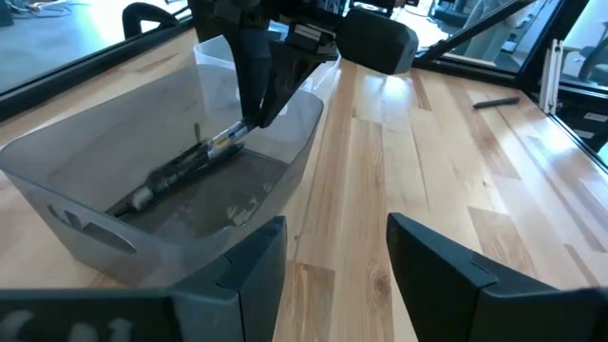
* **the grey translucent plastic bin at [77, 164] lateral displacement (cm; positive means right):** -17.1
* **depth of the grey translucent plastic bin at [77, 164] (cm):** 21.3
